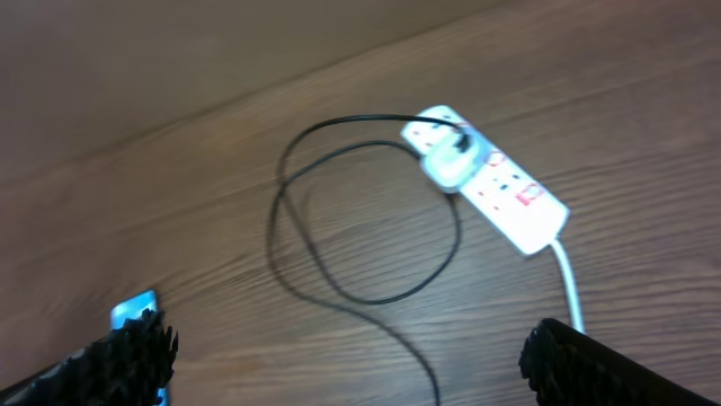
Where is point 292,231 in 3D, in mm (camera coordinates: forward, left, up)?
(489, 87, -41)

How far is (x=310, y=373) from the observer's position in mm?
425

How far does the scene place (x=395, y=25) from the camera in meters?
0.512

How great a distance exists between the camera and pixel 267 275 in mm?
480

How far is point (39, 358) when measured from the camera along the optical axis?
54.7 centimetres

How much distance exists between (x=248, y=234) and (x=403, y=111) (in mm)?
272

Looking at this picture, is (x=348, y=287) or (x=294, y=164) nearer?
(x=348, y=287)

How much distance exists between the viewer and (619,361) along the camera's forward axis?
0.228 ft

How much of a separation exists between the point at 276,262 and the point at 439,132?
0.873 feet

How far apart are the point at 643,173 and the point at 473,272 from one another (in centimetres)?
20.9

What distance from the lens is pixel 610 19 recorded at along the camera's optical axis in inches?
17.83

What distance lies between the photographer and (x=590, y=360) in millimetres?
73

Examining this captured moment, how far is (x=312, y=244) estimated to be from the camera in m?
0.475

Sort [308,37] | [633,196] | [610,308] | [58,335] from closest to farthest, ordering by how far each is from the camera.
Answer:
1. [610,308]
2. [633,196]
3. [308,37]
4. [58,335]

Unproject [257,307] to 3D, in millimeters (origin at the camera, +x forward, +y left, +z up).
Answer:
(470, 128, -136)

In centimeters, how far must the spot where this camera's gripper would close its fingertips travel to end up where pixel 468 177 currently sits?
33.1

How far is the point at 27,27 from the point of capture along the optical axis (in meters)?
0.434

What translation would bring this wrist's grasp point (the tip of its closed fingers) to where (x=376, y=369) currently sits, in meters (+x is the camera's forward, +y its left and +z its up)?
(0.311, -0.022, -0.152)

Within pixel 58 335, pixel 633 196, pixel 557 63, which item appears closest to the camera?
pixel 633 196

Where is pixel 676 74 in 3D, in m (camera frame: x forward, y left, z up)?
(0.410, -0.361, 0.143)

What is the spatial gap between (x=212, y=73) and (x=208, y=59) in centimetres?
2.9

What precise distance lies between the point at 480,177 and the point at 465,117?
0.322 feet

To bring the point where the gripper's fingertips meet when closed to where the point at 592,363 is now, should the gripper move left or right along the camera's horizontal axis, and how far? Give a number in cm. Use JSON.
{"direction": "right", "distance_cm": 4.7}

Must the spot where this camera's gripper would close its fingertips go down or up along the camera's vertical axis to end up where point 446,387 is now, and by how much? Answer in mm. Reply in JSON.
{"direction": "down", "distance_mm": 160}

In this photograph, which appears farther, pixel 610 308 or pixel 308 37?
pixel 308 37

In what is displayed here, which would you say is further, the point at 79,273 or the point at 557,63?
the point at 79,273

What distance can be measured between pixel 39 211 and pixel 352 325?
0.618 metres
